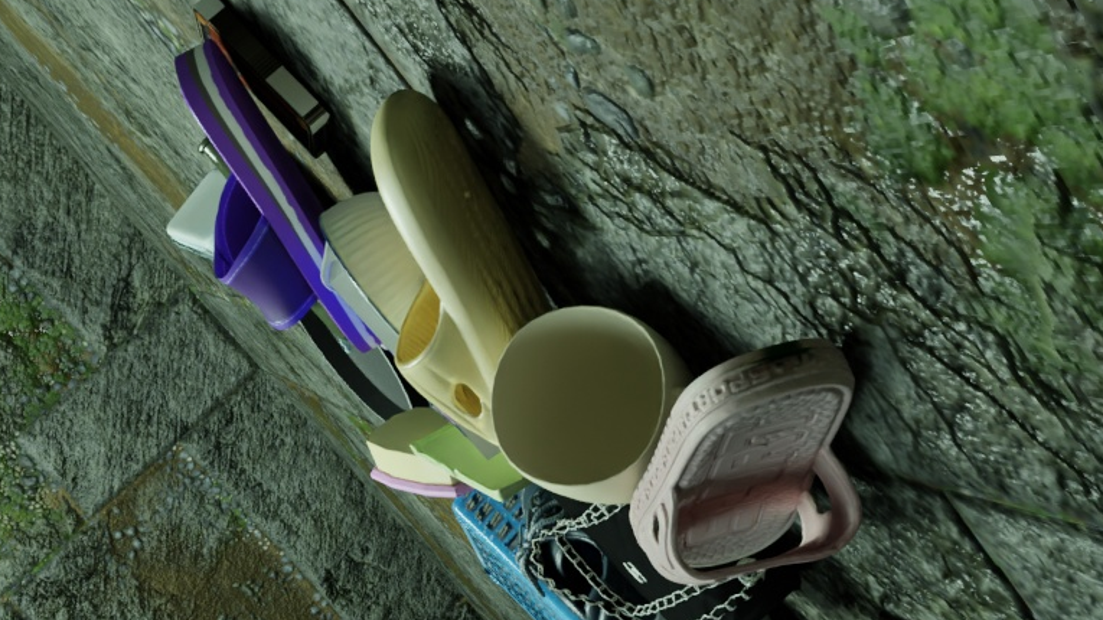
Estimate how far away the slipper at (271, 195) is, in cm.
96.9
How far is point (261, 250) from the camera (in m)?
1.091
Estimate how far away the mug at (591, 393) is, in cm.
69.2
